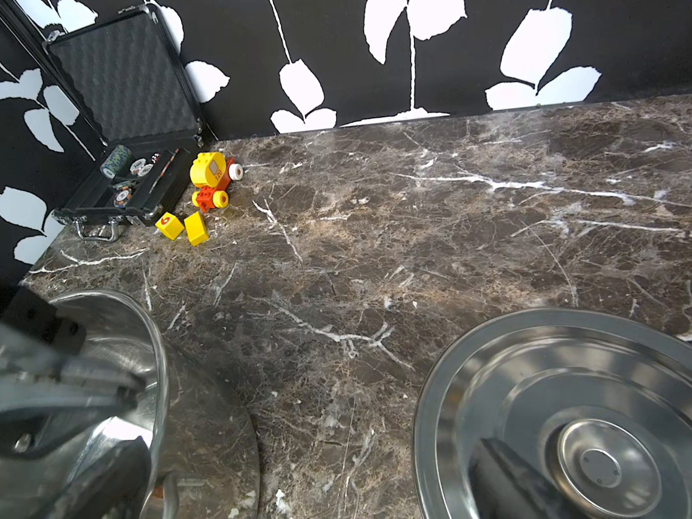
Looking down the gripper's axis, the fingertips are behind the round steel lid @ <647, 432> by 10.5 cm.
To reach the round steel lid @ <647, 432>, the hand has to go right.
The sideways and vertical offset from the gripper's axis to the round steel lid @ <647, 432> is 24.9 cm right and 12.4 cm down.
